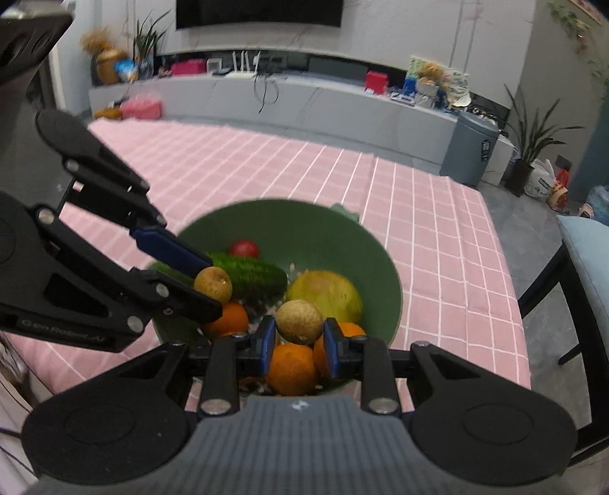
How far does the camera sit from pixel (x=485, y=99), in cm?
~129.9 cm
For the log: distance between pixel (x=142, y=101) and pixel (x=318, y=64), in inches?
~49.9 in
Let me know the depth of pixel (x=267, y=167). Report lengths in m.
~0.477 m
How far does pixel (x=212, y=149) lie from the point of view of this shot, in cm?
~52.0 cm
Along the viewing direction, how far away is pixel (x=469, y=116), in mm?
~1142 mm
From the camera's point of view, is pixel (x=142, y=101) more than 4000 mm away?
no
